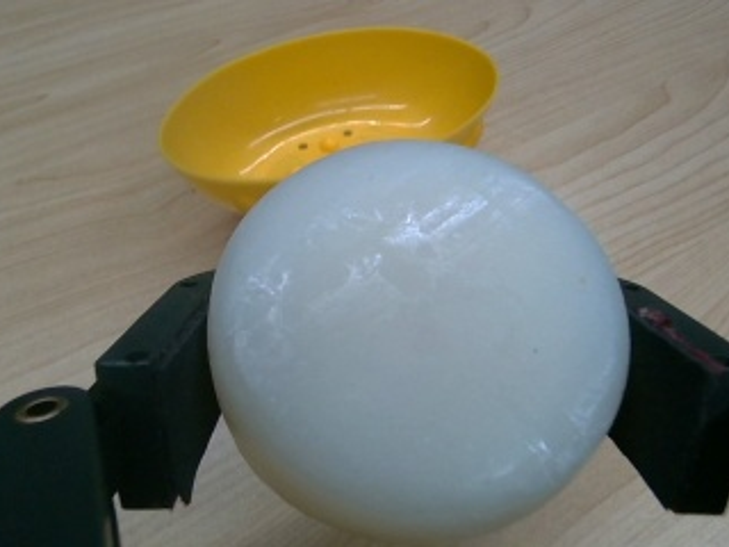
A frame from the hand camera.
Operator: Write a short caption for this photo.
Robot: Robot gripper at work over a wooden surface
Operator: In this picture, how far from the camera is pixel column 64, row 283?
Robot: about 195 millimeters
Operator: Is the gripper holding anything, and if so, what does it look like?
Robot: It is holding a smooth, rounded white object between its two dark jaws.
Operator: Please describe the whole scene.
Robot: Two dark gripper jaws are closed around a rounded, shiny white object in the foreground. Behind it, an oval yellow dish with small holes in its bottom sits on a light surface with a wood grain pattern.
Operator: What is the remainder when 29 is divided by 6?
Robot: The remainder is 5, because 6 times 4 is 24 and 29 minus 24 is 5.
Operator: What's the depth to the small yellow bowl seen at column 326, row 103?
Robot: about 208 millimeters
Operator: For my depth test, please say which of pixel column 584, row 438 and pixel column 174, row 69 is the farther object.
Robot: pixel column 174, row 69
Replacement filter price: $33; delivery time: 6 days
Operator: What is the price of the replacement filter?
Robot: $33
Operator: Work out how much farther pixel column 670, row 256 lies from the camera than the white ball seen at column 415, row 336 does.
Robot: about 147 millimeters
